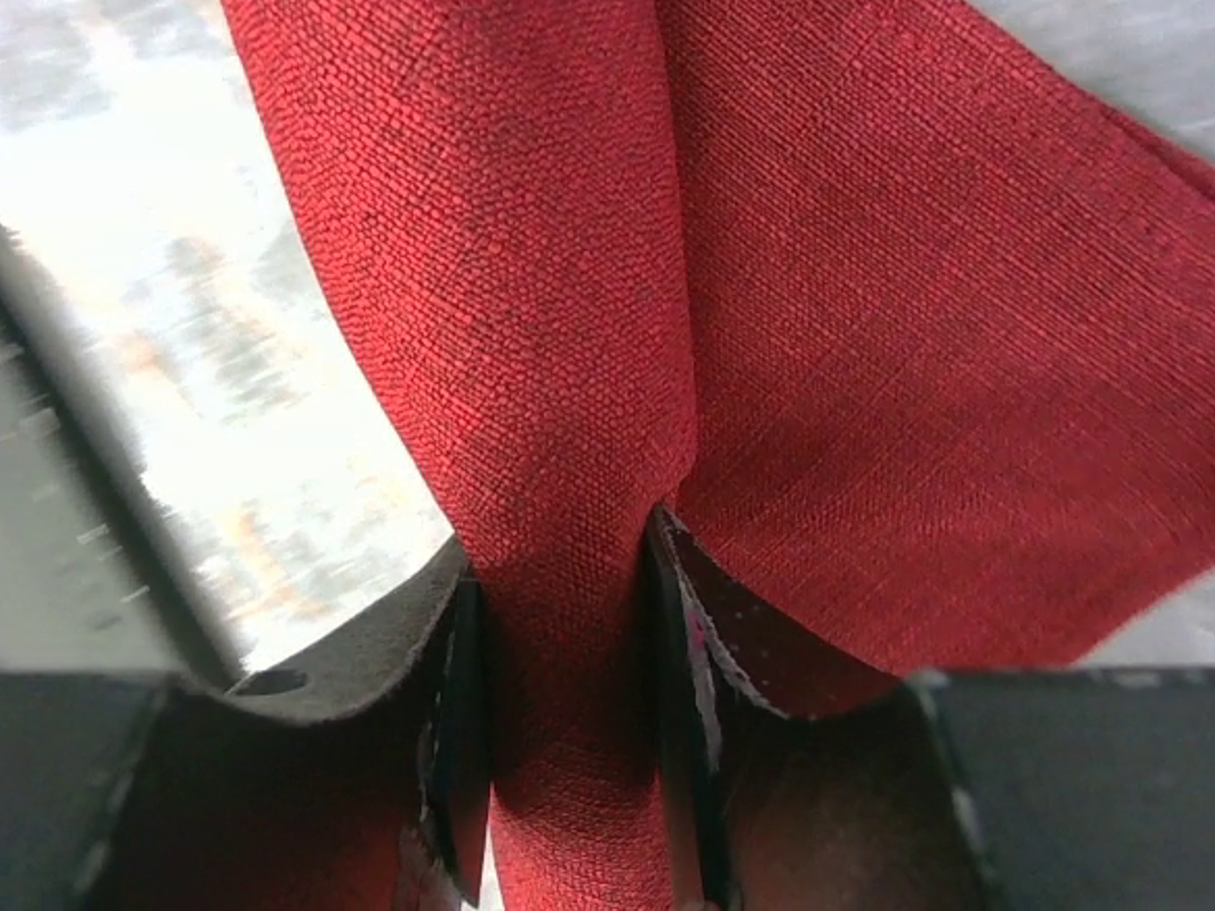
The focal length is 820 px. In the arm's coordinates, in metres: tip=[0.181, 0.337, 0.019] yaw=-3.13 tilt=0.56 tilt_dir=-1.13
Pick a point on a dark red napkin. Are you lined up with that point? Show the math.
Dark red napkin: at (692, 210)
Spot straight below the gripper: (573, 528)
Gap right in the picture ~ 0.019 m
Gap up in the picture ~ 0.057 m
Picture right, in the arm's axes = (cos(yaw), sin(yaw)) = (cos(-3.13), sin(-3.13)) = (-1.000, -0.012)
Picture up, in the arm's axes = (-sin(yaw), cos(yaw)) = (0.012, -1.000)
Move = gap right * picture right + gap up * picture up = 0.019 * (-1.000, -0.012) + 0.057 * (0.012, -1.000) = (-0.018, -0.057) m
Goal = tip + move = (0.181, 0.337) + (-0.018, -0.057) = (0.163, 0.280) m
Distance to move = sqrt((-0.018)**2 + (-0.057)**2) = 0.060 m
Lined up (within 0.02 m)? 0.060 >= 0.02, so no
